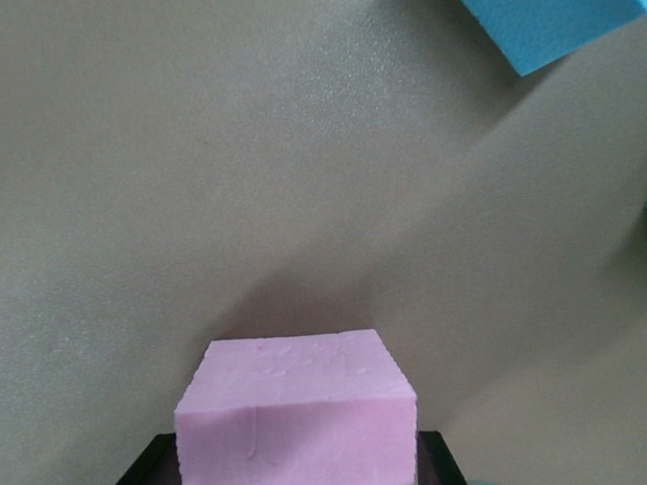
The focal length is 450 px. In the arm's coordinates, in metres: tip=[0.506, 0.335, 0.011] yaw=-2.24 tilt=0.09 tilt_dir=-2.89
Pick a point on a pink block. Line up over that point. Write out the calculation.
Pink block: at (297, 454)
Where the gripper would land: (299, 443)
Offset right in the image ≈ -0.001 m
Offset up in the image ≈ 0.022 m (measured in the arm's xy plane; from this camera angle, the point appears below the landing spot)
Image right, in the arm's axes = (cos(yaw), sin(yaw)) = (cos(-2.24), sin(-2.24)) = (-0.620, -0.784)
Image up, in the arm's axes = (-sin(yaw), cos(yaw)) = (0.784, -0.620)
Move = offset right × image right + offset up × image up = -0.001 × (-0.620, -0.784) + 0.022 × (0.784, -0.620) = (0.018, -0.013) m
Target = tip + move = (0.506, 0.335) + (0.018, -0.013) = (0.524, 0.322) m
Length of the move = √(0.018² + (-0.013)²) = 0.022 m
Lined up already (within 0.02 m)? 0.022 ≥ 0.02, so no
